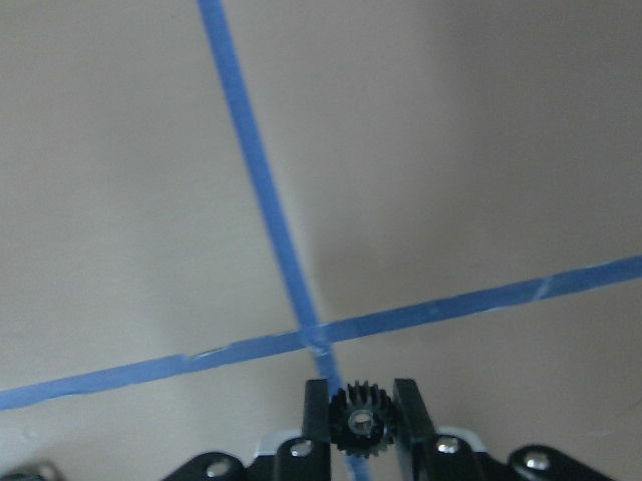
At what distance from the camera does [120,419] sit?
0.746ft

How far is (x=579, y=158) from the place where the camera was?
19.4cm

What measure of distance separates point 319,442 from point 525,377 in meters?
0.131

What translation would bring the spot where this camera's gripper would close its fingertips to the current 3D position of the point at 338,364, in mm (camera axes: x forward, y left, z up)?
(55, 6, 1)

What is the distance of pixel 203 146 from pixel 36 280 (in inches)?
4.08

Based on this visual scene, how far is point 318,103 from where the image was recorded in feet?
0.651

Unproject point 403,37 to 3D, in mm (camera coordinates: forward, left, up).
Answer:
(192, -33, 85)

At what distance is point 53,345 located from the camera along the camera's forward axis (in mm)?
224

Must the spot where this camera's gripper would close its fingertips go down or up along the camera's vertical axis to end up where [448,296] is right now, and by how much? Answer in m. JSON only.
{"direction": "up", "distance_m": 0.034}

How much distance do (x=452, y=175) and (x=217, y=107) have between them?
10.6 centimetres

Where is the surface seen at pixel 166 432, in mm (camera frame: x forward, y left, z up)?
(227, 77, -93)

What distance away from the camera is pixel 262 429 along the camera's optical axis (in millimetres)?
223

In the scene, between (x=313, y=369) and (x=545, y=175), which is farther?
(x=313, y=369)

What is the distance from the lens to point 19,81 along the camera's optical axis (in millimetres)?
207

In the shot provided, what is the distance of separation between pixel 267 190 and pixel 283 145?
0.82 inches

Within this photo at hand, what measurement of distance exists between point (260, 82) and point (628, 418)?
22.1cm

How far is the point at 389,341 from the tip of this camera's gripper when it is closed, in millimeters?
55

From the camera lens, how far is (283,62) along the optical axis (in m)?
0.197

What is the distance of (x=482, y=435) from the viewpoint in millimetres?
215

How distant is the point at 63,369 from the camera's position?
0.226 meters

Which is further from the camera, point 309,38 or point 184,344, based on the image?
point 184,344

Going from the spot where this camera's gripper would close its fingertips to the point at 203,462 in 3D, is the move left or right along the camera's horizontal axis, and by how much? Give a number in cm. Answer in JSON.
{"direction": "left", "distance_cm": 4.0}

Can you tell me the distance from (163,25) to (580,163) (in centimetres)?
18.6

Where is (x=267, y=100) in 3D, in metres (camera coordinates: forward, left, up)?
(0.200, 0.024, 0.061)
